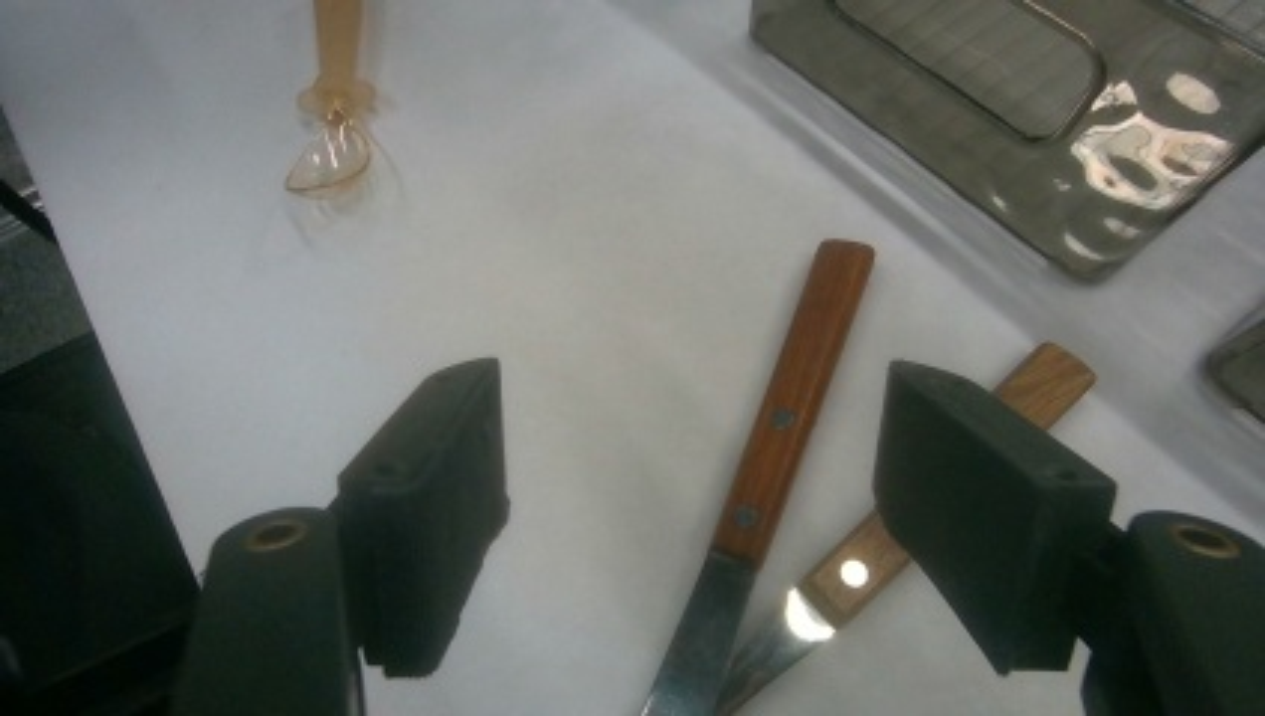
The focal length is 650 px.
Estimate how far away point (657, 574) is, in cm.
16.1
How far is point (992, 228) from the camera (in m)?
0.20
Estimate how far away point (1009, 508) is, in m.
0.07
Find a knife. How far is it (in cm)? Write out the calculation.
Position in the image: (690, 669)
Edges: (738, 474), (785, 492)
Span in the image = √((785 − 738)² + (492 − 474)²) = 50 px
True span ≈ 1.2 cm
Depth = focal length × true span ÷ span in the image = 650 × 1.2 ÷ 50 = 15.6 cm
